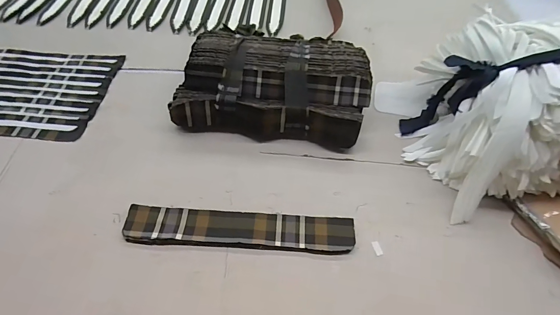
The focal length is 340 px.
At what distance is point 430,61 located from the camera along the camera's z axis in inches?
20.12

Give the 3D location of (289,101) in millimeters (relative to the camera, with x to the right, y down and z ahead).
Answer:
(13, -78, 465)

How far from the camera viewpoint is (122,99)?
526 mm

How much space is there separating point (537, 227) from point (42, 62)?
0.780m

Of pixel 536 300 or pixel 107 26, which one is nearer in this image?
pixel 536 300

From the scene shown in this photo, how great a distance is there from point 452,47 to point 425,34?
0.529 ft

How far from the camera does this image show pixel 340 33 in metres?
0.661

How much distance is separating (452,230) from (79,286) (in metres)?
0.416

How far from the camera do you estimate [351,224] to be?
0.400 metres

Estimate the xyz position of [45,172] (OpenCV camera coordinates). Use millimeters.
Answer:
(-298, 18, 425)

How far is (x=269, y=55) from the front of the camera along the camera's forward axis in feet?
1.621

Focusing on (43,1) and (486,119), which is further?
(43,1)

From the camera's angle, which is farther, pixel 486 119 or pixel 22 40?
pixel 22 40

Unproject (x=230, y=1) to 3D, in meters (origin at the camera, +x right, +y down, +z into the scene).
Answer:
(-0.109, -0.342, 0.736)

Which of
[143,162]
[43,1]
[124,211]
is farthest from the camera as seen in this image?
[43,1]

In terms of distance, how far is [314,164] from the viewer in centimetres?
46.4

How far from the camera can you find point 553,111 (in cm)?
37.8

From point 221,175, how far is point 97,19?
1.541ft

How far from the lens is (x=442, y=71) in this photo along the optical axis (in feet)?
1.622

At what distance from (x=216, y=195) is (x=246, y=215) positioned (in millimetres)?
50

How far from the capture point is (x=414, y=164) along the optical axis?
46.9 cm

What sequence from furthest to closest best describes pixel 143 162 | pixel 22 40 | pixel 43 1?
pixel 43 1 → pixel 22 40 → pixel 143 162

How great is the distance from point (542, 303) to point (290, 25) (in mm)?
594
